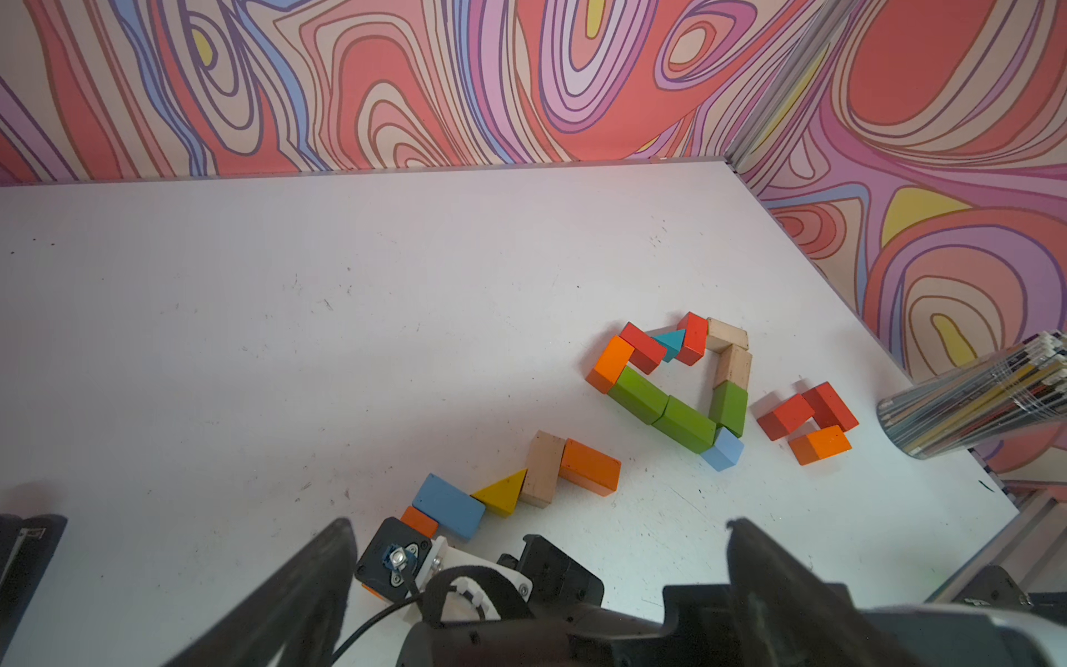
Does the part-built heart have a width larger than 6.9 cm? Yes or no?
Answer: Yes.
